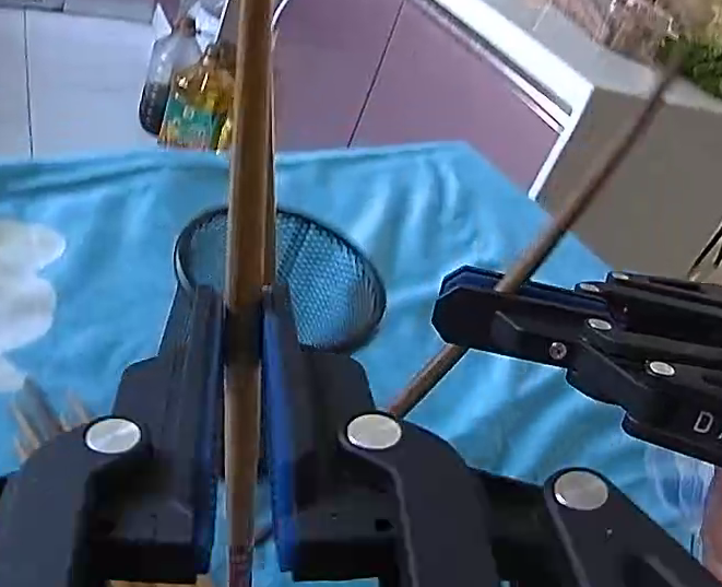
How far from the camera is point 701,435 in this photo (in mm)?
154

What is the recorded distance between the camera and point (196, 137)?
1.68 metres

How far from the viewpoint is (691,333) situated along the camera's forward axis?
219 millimetres

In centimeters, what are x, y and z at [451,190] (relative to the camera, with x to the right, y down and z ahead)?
(8.2, -8.9, 59.6)

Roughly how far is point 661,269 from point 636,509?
4.045 ft

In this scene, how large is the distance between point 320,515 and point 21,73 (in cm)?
211.5

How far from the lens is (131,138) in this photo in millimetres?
1777

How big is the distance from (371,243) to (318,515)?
0.42 meters

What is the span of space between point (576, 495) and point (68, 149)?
1782 mm

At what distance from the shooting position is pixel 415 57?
1040 mm

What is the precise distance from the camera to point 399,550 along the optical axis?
2.92 inches

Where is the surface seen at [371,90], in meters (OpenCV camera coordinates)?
(0.024, -0.359, 1.164)

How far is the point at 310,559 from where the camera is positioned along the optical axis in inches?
3.08

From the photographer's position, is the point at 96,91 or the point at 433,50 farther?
the point at 96,91

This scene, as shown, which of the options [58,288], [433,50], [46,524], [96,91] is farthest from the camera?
[96,91]

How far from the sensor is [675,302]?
221mm

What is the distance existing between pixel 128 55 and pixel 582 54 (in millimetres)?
1764

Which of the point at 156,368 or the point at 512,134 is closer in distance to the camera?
the point at 156,368

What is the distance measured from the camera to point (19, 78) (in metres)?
1.77

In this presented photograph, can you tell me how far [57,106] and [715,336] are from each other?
6.271 feet

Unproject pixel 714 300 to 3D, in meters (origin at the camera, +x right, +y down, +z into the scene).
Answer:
(0.134, 0.010, 0.229)

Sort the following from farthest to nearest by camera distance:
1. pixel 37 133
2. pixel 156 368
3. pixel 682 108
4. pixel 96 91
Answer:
pixel 96 91, pixel 37 133, pixel 682 108, pixel 156 368

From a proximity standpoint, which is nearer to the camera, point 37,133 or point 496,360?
point 496,360
